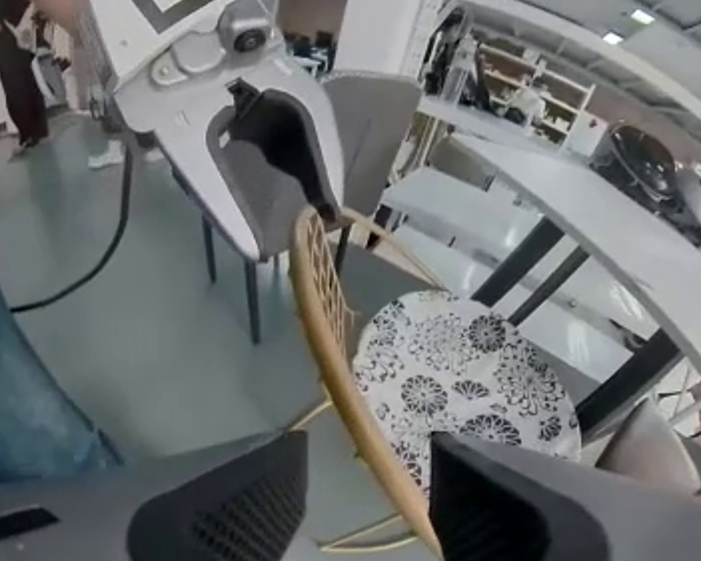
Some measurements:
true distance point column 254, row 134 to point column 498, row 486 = 241 millimeters
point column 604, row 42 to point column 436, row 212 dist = 875 millimeters
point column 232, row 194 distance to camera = 160 millimeters
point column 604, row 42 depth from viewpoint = 579 millimeters
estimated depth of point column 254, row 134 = 206 millimeters
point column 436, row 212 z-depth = 1253 millimeters
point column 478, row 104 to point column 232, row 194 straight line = 1506 millimeters
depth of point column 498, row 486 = 64 millimeters
